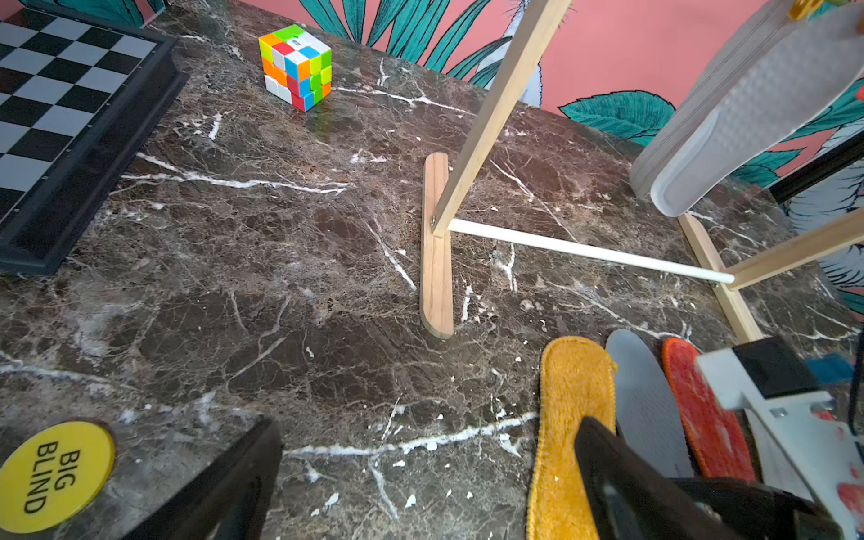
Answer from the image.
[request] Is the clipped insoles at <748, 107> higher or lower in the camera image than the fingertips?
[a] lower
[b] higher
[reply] [b] higher
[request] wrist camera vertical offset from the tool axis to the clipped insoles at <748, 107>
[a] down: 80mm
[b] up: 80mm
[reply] [b] up: 80mm
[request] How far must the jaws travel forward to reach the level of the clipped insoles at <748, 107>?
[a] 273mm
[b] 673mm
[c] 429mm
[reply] [a] 273mm
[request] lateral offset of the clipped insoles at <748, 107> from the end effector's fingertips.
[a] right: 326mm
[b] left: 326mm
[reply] [a] right: 326mm
